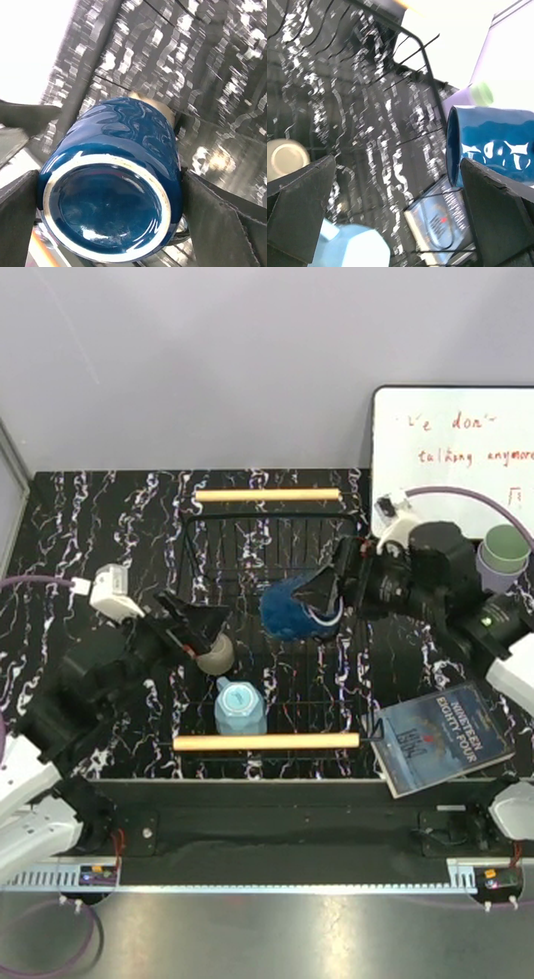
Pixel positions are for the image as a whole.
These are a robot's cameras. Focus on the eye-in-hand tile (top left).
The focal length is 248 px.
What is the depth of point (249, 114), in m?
0.357
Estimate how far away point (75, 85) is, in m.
0.647
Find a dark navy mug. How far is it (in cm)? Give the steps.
Pixel: (109, 177)
Endpoints: (37, 188), (180, 171)
Apparent span = sqrt((180 - 37)^2 + (188 - 171)^2) = 144 px
Real span ≈ 7.5 cm
Depth = focal length * real span / apparent span = 248 * 7.5 / 144 = 12.9 cm
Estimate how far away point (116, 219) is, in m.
0.133
